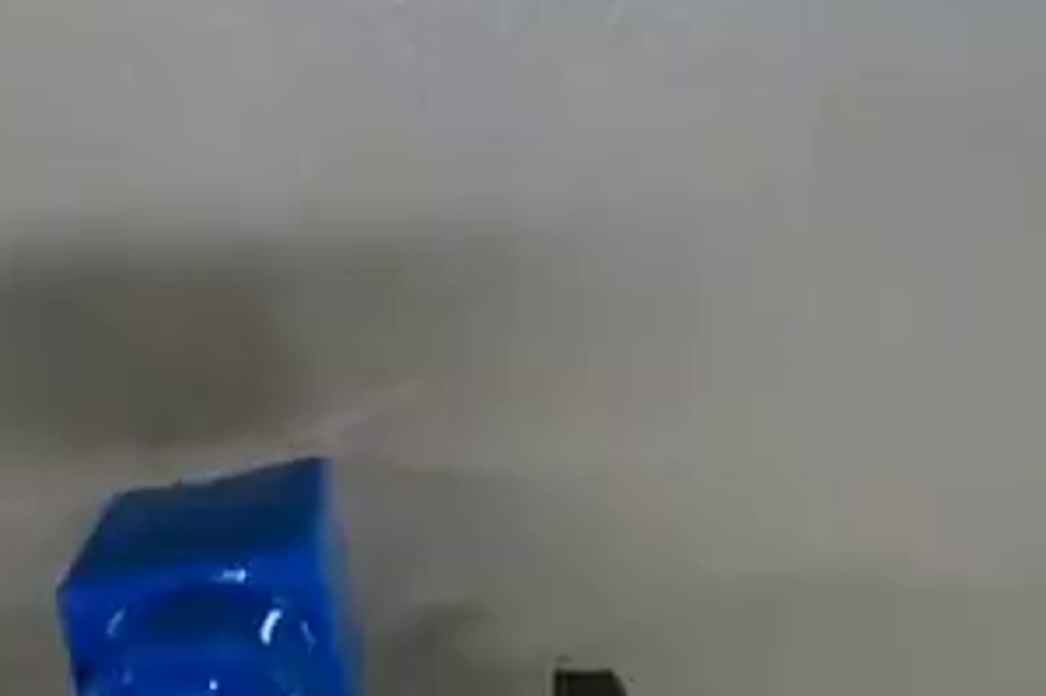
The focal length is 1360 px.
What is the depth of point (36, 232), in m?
0.185
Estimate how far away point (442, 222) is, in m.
0.185
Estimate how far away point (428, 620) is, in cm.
19.0
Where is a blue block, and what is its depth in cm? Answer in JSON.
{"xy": [204, 592], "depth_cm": 14.7}
